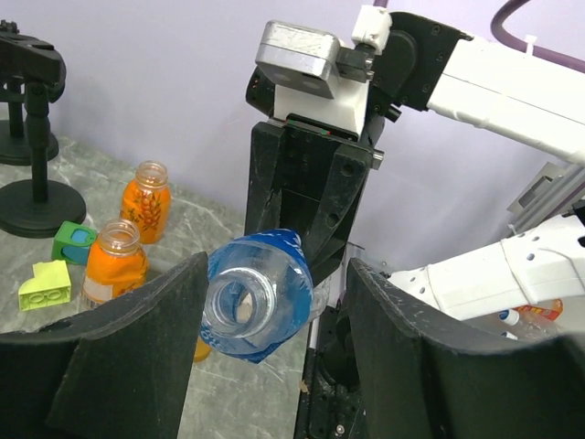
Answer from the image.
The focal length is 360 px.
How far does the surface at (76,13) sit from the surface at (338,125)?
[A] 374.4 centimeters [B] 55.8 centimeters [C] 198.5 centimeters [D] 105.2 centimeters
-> B
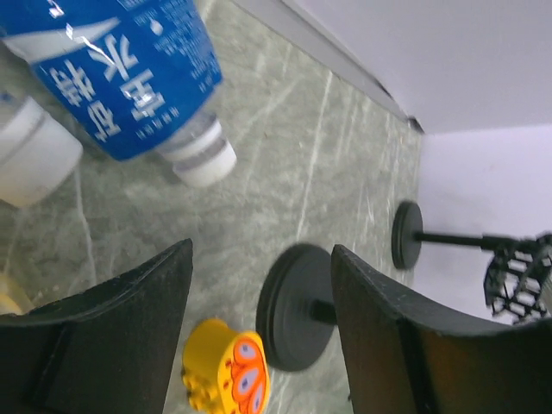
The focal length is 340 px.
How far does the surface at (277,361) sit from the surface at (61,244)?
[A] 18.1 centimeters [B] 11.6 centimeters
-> A
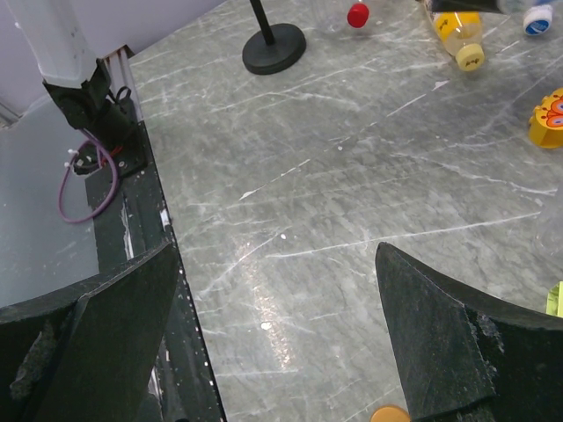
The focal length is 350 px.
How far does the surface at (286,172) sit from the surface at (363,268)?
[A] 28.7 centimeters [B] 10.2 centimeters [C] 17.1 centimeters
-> C
